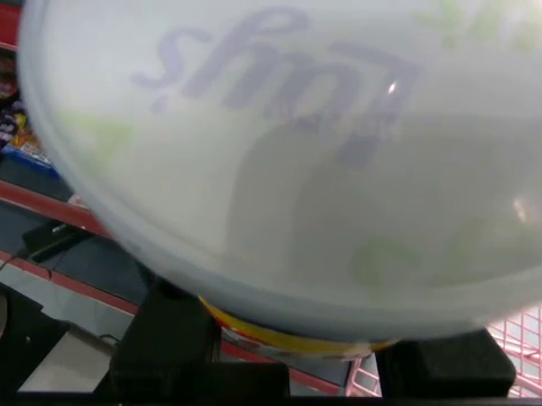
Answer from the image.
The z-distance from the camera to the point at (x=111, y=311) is 43.0 inches.
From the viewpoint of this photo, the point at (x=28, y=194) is 29.0 inches away.
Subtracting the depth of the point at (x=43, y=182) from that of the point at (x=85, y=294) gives 14.1 inches.
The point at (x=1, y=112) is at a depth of 33.2 inches.
